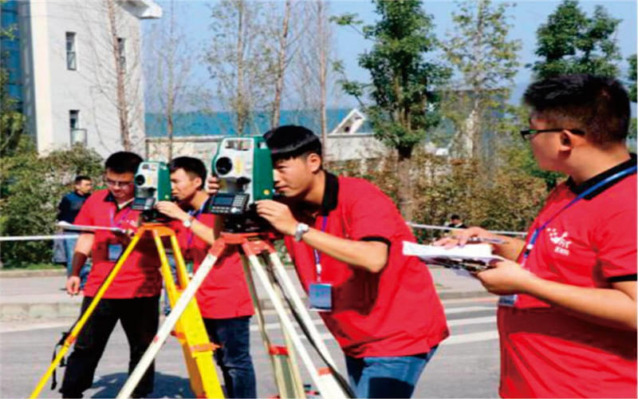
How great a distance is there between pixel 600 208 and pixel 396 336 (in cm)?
135

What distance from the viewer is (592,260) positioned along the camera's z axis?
2.80m

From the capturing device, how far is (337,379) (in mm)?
3844

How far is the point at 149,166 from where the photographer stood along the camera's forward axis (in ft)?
20.2

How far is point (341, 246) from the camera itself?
3584 millimetres

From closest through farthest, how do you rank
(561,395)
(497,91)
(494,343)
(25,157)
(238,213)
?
(561,395)
(238,213)
(494,343)
(25,157)
(497,91)

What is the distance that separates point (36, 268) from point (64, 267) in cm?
51

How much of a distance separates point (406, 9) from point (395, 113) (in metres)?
1.89

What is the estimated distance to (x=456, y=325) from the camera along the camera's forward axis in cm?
1134

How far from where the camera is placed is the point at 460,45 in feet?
71.2

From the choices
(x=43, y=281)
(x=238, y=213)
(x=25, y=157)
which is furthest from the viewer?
(x=25, y=157)

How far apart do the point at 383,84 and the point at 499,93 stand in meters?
6.18

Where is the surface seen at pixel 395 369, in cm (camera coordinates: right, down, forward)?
(30, 66, 395)

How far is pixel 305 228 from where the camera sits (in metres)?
3.62

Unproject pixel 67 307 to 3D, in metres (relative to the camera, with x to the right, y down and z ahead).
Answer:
(-3.16, 1.36, 12.66)

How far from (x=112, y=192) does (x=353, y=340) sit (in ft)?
10.7

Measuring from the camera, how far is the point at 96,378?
820 cm

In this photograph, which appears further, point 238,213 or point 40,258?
point 40,258

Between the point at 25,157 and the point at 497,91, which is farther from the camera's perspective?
the point at 497,91

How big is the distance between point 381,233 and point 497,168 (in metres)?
20.0

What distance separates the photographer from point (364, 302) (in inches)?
154

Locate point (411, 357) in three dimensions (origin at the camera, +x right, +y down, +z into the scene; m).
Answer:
(0.37, 0.62, 3.98)
